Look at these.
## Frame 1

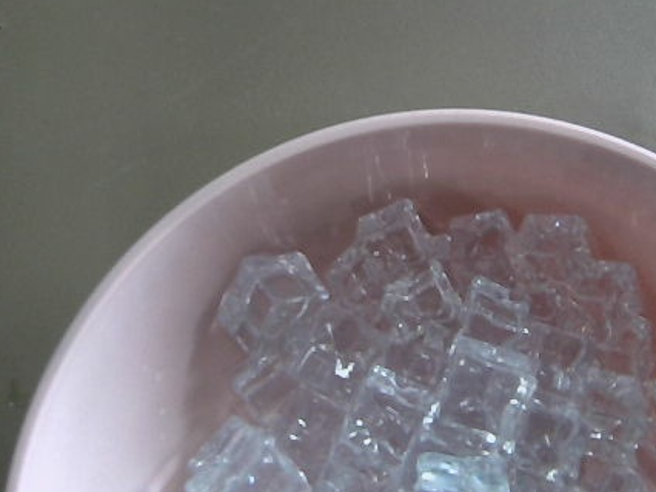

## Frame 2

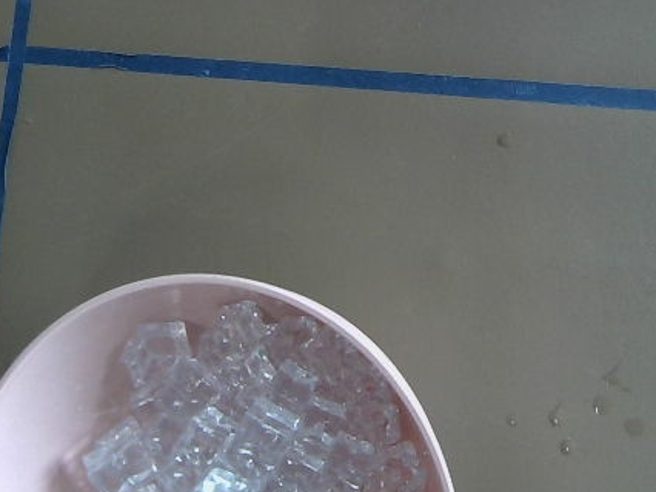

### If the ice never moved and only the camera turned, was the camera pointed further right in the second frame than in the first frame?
yes

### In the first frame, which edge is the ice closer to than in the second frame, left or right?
right

